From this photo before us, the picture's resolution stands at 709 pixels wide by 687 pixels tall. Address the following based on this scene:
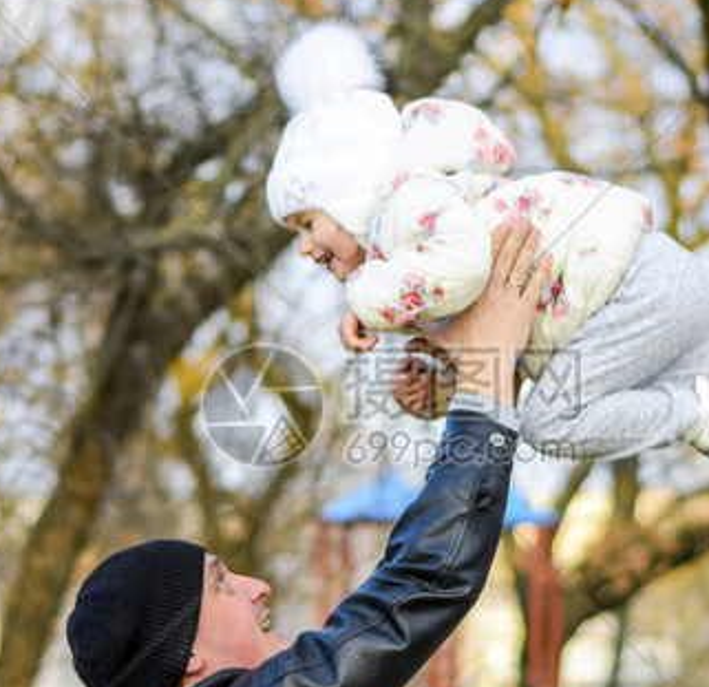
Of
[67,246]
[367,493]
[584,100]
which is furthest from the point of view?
[584,100]

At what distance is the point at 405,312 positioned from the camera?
2582mm

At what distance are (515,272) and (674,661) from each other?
117 ft

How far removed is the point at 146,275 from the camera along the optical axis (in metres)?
7.82

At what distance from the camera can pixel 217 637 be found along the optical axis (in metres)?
2.66

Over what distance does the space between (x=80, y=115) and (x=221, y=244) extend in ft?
4.81

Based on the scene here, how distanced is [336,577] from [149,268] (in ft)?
15.8

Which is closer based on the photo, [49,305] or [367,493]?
[49,305]

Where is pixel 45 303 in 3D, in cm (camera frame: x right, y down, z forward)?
(-129, -16, 762)

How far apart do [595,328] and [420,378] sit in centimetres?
37

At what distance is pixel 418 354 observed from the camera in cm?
302

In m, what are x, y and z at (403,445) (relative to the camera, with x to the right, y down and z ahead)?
(0.15, 0.31, 5.60)

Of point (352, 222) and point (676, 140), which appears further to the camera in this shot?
point (676, 140)

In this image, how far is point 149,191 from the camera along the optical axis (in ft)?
26.9

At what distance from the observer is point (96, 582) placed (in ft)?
8.53

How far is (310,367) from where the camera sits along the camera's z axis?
29.5ft

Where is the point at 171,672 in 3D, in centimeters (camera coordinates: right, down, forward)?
(-26, 47, 261)

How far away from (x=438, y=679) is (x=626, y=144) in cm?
474

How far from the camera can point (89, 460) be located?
325 inches

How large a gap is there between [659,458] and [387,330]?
13.6 meters

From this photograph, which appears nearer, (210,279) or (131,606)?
(131,606)

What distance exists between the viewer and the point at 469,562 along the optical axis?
2.40 m

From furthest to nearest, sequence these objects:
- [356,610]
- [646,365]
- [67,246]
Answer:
[67,246], [646,365], [356,610]
